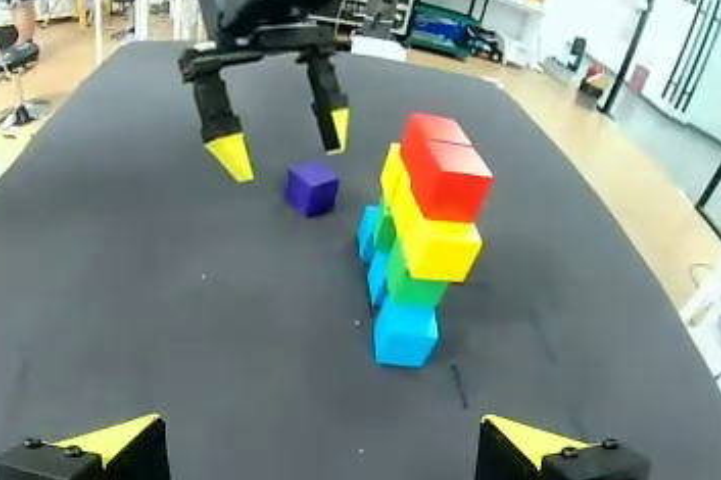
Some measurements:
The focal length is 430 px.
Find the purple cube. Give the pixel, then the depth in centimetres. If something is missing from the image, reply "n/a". 309,186, 32.3cm
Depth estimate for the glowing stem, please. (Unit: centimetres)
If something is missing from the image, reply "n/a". n/a
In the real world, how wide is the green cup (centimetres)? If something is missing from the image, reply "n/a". n/a
